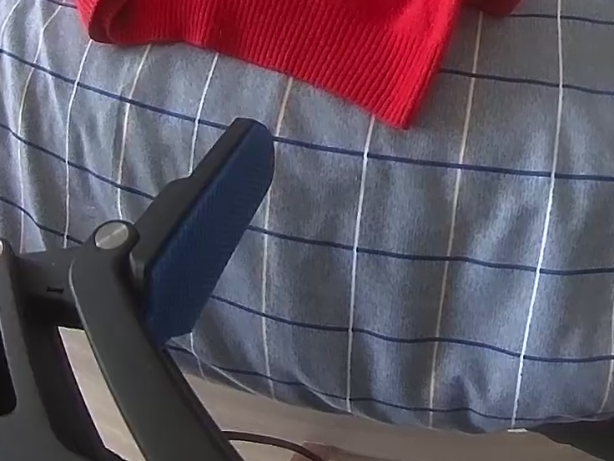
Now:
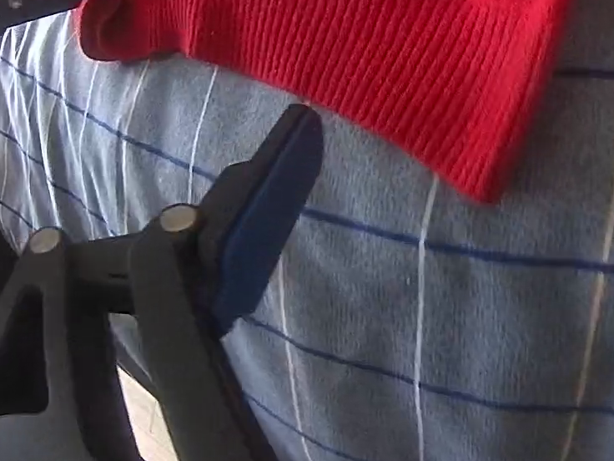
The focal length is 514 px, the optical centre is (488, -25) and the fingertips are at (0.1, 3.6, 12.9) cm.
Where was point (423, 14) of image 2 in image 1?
[364, 35]
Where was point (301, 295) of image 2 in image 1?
[284, 198]
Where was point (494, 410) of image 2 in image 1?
[403, 260]
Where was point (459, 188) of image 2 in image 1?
[387, 124]
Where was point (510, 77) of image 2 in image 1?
[417, 69]
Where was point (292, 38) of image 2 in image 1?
[281, 41]
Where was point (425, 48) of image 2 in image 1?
[366, 52]
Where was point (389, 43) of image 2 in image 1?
[345, 48]
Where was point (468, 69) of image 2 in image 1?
[391, 65]
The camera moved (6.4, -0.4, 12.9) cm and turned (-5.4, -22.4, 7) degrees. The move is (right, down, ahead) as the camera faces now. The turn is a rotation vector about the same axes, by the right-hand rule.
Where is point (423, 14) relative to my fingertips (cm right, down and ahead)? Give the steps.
Same point in image 1: (364, 35)
Lens distortion: small
With the camera's turn undone = (364, 35) rotated by (5.4, 22.4, -7) degrees = (573, -13)
Disparity in x = 573 - 423 = 150 px
Pixels from centre = 573 - 488 = 85 px
Depth = (focal length × move right - pixels from centre × move ahead) / disparity = (514 × 6.4 - 85 × 12.9) / 150 = (3289.6 - 1096.5) / 150 = 2193.1 / 150 = 14.6 cm
Right of the camera = (x - centre x) × depth / focal length = (423 - 488) × 14.6 / 514 = -1.8 cm
Down from the camera = (y - centre y) × depth / focal length = (14 - (-25)) × 14.6 / 514 = 1.1 cm
From the fingertips = (right, down, depth) - fingertips = (-1.8, 1.1, 14.6) - (0.1, 3.6, 12.9) = (-1.9, -2.5, 1.7) cm
If I closed now, would that point be between the fingertips? no
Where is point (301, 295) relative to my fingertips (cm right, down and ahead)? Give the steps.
Same point in image 1: (284, 198)
Lens distortion: noticeable, but triangulation still works here
With the camera's turn undone = (284, 198) rotated by (5.4, 22.4, -7) degrees = (520, 140)
Disparity in x = 520 - 301 = 219 px
Pixels from centre = 520 - 488 = 32 px
Depth = (focal length × move right - pixels from centre × move ahead) / disparity = (514 × 6.4 - 32 × 12.9) / 219 = (3289.6 - 412.8) / 219 = 2876.8 / 219 = 13.1 cm
Right of the camera ≈ -5.9 cm
Down from the camera ≈ 10.0 cm
From the fingertips = (right, down, depth) - fingertips = (-5.9, 10.0, 13.1) - (0.1, 3.6, 12.9) = (-6.0, 6.4, 0.2) cm
If I closed now, would that point be between the fingertips? no
